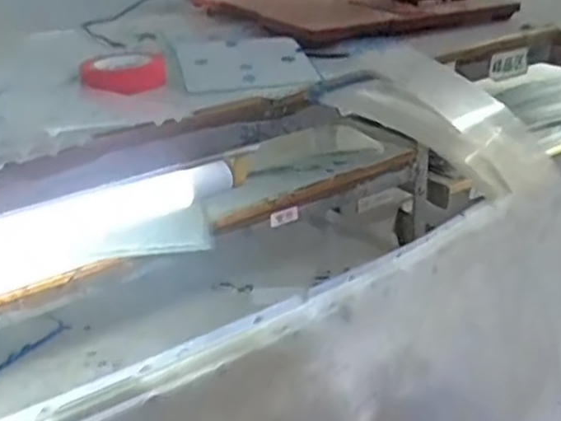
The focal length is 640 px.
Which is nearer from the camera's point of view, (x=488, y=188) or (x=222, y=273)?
(x=488, y=188)

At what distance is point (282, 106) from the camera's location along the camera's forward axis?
1.581ft

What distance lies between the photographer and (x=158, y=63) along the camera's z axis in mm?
521

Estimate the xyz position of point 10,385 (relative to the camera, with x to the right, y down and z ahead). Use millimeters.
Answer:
(-318, 205, 752)

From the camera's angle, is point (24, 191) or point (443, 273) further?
point (24, 191)

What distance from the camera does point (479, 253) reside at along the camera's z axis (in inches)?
9.37

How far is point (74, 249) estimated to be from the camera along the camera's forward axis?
72.0cm

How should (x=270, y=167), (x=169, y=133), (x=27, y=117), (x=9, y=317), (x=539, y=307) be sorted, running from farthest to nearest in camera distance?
(x=270, y=167) > (x=9, y=317) > (x=169, y=133) > (x=27, y=117) > (x=539, y=307)

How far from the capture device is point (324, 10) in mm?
867

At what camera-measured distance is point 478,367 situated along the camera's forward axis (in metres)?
0.23

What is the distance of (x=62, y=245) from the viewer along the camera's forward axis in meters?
0.72

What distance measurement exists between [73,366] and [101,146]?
1.516ft

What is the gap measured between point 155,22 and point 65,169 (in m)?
0.44

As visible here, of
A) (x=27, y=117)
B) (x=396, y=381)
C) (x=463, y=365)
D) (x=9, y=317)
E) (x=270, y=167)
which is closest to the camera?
(x=396, y=381)

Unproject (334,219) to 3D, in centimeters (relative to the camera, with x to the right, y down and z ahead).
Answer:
(8.9, 1.5, 107.4)

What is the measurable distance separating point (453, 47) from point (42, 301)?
49.0 centimetres

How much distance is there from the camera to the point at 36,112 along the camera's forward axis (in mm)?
387

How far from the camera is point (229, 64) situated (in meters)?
0.53

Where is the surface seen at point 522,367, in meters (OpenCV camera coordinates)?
(0.094, 0.061, 0.249)

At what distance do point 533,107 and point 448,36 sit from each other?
1.756 feet

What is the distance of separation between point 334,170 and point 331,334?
61.3cm

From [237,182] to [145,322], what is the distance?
0.40 meters
